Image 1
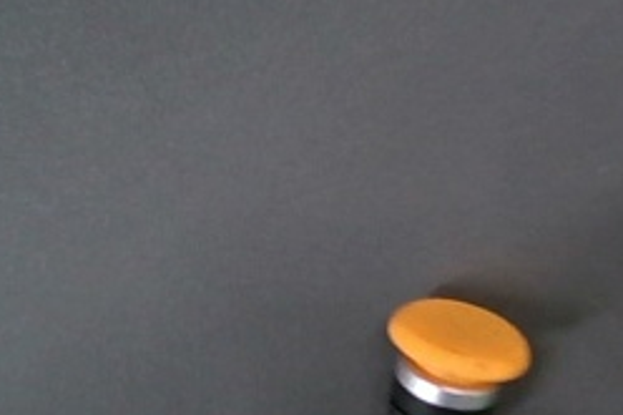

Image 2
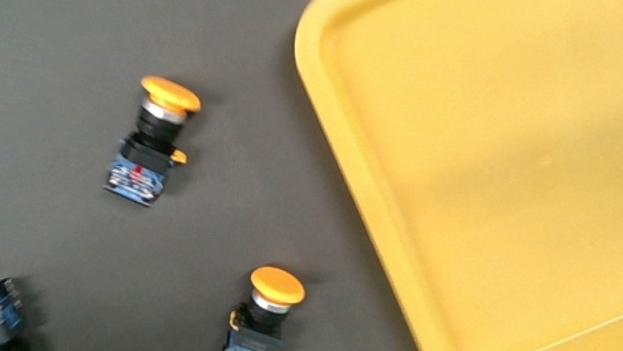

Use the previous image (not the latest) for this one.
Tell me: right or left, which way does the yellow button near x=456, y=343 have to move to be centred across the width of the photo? left
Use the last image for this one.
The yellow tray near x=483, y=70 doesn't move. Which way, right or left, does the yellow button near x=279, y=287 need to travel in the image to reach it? right
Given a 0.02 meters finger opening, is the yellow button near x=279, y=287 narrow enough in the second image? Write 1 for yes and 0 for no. 0
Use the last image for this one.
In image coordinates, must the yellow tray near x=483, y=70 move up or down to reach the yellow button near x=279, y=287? down
